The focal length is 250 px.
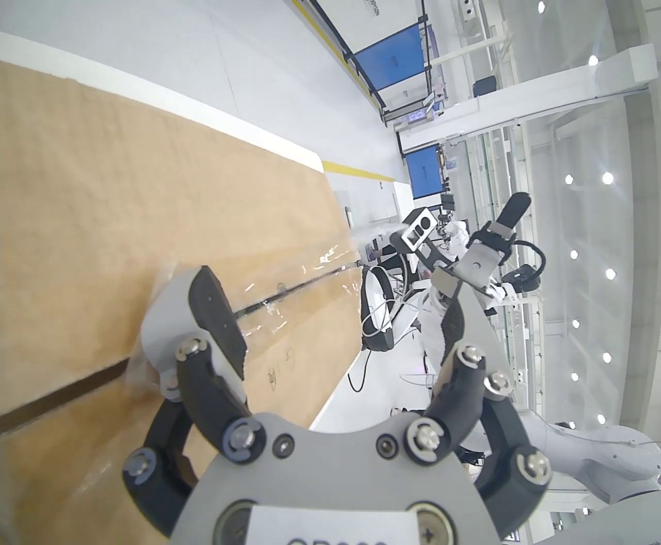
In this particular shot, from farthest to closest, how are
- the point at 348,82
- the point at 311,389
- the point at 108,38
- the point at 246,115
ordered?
the point at 348,82 > the point at 246,115 > the point at 108,38 > the point at 311,389

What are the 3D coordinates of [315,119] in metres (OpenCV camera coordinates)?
(-0.196, -1.320, 2.104)

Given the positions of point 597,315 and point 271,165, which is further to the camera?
point 597,315

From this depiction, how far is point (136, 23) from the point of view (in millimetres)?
797

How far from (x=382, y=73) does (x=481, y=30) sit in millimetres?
4349

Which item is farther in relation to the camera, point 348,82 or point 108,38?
point 348,82

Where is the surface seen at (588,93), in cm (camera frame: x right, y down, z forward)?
(560.6, -402.9, 484.8)

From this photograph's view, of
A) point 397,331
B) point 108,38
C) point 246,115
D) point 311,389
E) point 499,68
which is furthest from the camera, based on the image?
point 499,68

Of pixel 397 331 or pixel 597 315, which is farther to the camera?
pixel 597 315

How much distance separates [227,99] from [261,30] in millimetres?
808

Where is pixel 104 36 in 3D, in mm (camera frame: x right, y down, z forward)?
(-765, -767, 703)

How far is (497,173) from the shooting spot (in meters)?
7.752

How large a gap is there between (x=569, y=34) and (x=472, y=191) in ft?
14.797

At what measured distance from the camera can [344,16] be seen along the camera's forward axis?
2482 millimetres

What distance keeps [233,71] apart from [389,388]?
323.7 cm

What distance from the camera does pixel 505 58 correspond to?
584.4cm

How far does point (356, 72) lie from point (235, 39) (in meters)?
3.020

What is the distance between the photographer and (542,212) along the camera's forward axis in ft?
23.356

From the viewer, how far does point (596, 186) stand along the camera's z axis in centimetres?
598.8

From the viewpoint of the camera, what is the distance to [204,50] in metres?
1.080

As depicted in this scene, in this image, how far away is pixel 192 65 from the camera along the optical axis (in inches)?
39.79

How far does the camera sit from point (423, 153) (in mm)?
6779

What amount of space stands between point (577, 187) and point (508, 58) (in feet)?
13.028
